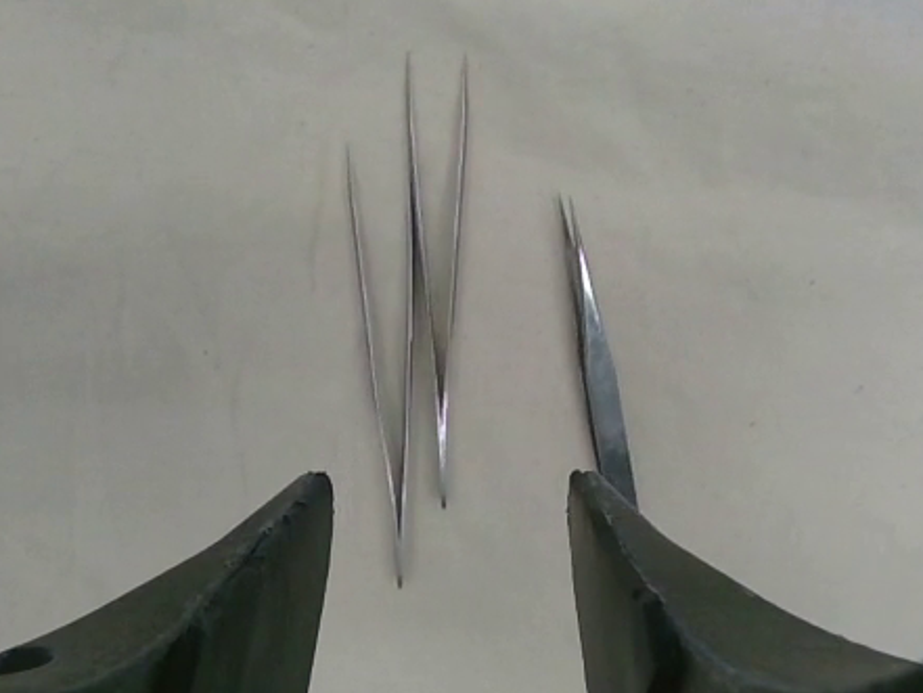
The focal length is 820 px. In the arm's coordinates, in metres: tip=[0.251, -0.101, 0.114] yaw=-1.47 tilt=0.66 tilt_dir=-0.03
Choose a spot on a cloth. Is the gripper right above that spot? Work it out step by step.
Cloth: pixel (829, 84)
Spot straight below the gripper: (431, 367)
Offset right in the picture ≈ 0.120 m
Offset up in the picture ≈ 0.085 m
Picture right, in the arm's axes = (cos(yaw), sin(yaw)) = (cos(-1.47), sin(-1.47)) = (0.101, -0.995)
Picture up, in the arm's axes = (-sin(yaw), cos(yaw)) = (0.995, 0.101)
Move = offset right × picture right + offset up × picture up = 0.120 × (0.101, -0.995) + 0.085 × (0.995, 0.101) = (0.097, -0.111) m
Target = tip + move = (0.251, -0.101) + (0.097, -0.111) = (0.348, -0.212) m
Length of the move = √(0.097² + (-0.111)²) = 0.147 m
Lined up (within 0.02 m)? 0.147 ≥ 0.02, so no
